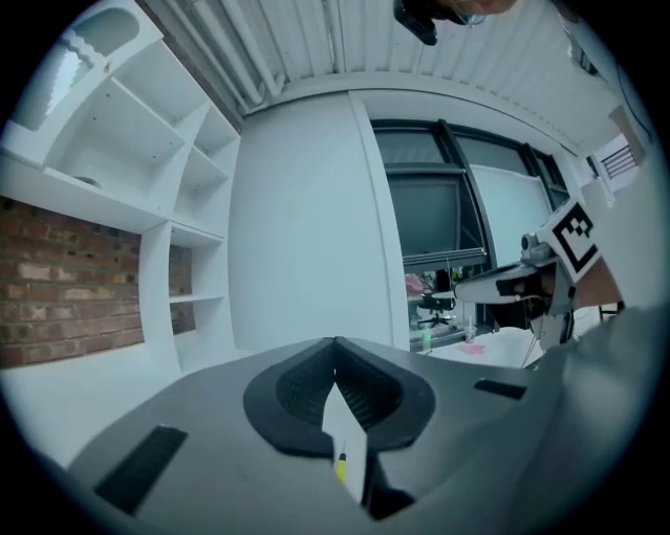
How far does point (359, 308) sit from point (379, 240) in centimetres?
40.5

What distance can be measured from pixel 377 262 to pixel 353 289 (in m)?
0.206

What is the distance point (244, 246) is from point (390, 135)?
1781mm

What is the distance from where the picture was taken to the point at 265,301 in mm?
918

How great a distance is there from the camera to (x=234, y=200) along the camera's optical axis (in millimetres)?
1006

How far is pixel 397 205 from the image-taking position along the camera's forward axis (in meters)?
1.278

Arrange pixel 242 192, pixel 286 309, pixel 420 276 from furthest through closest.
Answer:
pixel 420 276 → pixel 242 192 → pixel 286 309

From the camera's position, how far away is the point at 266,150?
40.32 inches

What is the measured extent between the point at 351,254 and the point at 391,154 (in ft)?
4.034

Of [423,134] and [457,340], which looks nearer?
[457,340]

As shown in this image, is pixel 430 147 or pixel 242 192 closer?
pixel 242 192

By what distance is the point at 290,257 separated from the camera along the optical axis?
92.6 cm

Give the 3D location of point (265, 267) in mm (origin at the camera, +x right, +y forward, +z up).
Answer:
(-429, 936, -1)

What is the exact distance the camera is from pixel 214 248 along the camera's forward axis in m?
0.614

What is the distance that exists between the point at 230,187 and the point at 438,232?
63.34 inches

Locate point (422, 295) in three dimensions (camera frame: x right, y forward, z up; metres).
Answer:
(0.713, 1.199, -0.236)

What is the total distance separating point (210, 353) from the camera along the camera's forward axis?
514mm

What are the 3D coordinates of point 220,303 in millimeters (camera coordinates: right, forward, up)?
(-495, 593, -158)

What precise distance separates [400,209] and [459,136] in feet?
4.392

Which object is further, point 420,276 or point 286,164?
point 420,276

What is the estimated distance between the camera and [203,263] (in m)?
0.615

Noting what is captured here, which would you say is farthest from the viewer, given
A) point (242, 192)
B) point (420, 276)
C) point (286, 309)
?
point (420, 276)

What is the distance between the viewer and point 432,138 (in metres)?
1.291
